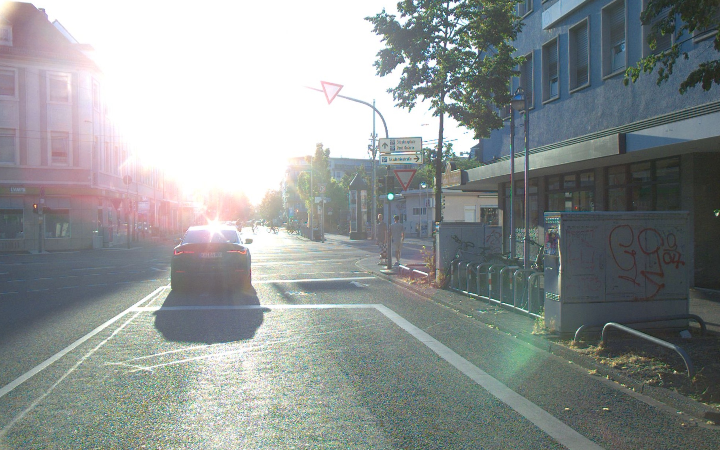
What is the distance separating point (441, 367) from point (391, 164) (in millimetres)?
15419

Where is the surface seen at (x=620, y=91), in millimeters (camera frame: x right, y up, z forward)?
(6571, 3219, 16028)

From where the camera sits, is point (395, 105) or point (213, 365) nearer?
point (213, 365)

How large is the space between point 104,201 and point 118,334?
37.3 metres

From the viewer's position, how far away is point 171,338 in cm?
867

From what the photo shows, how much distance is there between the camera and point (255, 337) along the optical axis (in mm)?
8809

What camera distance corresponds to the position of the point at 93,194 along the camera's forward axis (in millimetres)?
40470

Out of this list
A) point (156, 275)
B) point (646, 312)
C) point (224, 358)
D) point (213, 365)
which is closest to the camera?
point (213, 365)

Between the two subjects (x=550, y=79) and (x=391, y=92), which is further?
(x=550, y=79)

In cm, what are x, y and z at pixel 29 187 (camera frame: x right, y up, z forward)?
(-2005, 217, 3896)

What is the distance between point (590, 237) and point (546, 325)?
1.37 meters

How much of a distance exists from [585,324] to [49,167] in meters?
38.2

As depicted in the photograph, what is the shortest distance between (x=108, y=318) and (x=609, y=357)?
7.92 meters

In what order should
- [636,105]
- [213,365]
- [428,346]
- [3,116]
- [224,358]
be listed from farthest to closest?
[3,116], [636,105], [428,346], [224,358], [213,365]

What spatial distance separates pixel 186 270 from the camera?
1393cm

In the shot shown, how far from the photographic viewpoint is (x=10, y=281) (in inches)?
756

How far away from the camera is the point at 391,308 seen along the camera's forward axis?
11928mm

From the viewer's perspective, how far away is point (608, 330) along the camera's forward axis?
8892mm

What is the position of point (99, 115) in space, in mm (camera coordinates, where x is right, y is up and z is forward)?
(-17463, 6960, 43002)

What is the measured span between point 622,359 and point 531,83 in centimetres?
1617

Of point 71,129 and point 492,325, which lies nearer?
point 492,325

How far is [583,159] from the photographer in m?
14.6

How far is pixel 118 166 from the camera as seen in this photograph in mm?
48879
